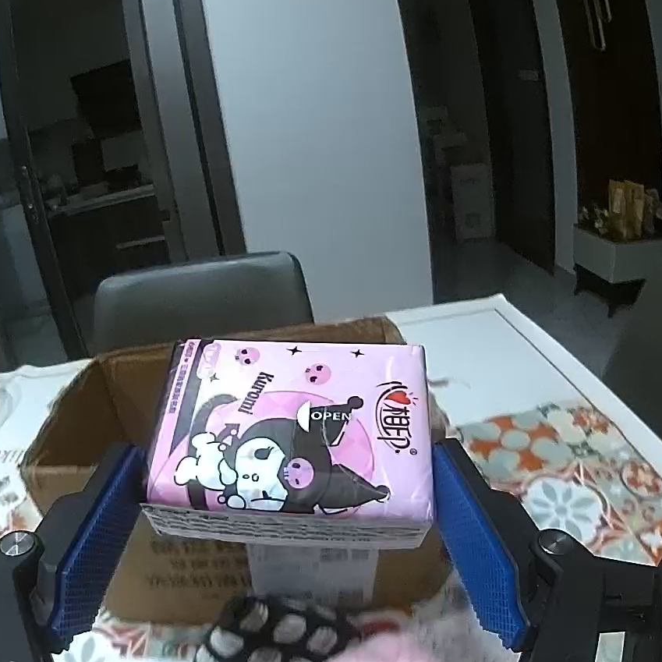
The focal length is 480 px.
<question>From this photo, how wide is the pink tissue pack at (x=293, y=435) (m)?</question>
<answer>Best guess: 0.065 m.</answer>
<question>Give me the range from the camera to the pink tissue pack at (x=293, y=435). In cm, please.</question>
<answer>Maybe 10.7 cm.</answer>
